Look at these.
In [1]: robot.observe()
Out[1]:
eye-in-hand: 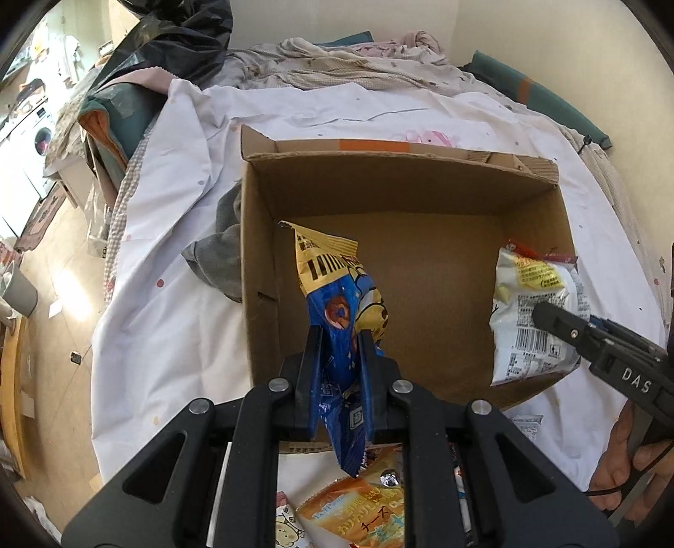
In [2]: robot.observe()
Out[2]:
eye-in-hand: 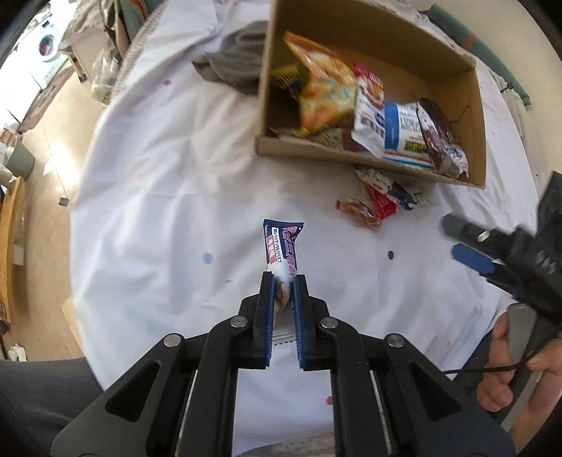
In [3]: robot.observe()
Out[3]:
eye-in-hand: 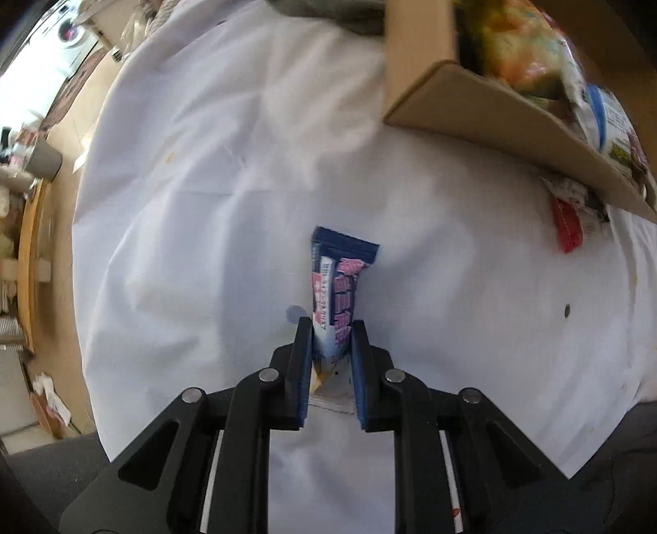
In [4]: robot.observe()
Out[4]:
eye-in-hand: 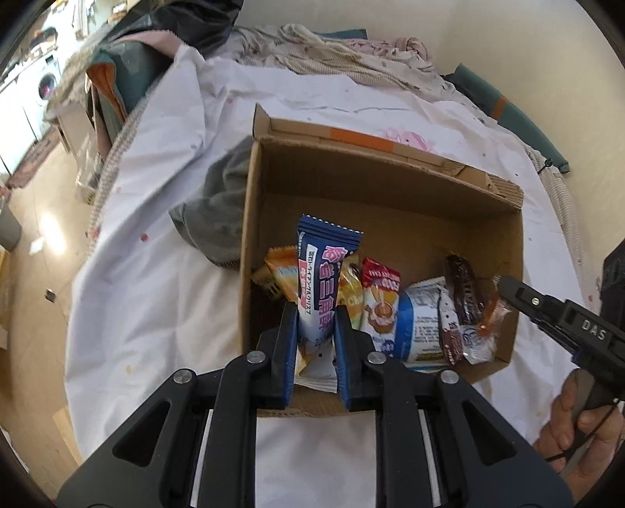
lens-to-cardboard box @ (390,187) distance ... 21 cm
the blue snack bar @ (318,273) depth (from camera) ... 10 cm
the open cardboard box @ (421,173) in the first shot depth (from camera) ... 17 cm
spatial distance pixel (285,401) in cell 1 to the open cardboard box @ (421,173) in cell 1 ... 17 cm
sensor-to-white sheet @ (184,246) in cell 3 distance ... 12 cm
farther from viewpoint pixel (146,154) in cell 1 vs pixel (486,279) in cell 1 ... Pixel (146,154) in cell 1
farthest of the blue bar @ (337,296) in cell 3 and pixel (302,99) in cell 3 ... Pixel (302,99) in cell 3
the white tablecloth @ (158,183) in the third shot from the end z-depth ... 20 cm
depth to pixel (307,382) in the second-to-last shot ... 8 cm
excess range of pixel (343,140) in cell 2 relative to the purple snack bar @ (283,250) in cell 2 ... 6 cm
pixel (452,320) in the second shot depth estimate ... 21 cm
